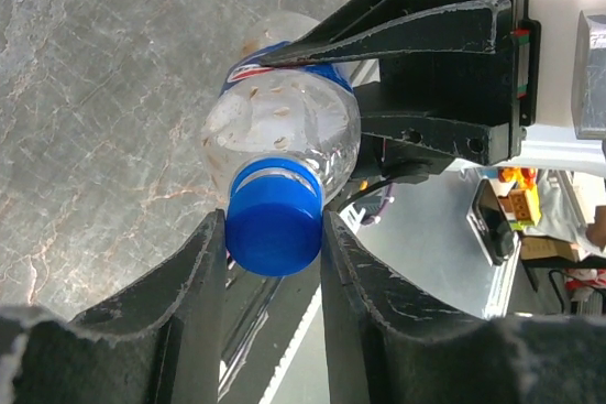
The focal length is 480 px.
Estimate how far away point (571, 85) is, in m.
0.205
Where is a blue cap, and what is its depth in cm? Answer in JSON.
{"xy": [275, 206], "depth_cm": 13.4}
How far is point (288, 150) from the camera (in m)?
0.190
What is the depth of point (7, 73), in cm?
32.9
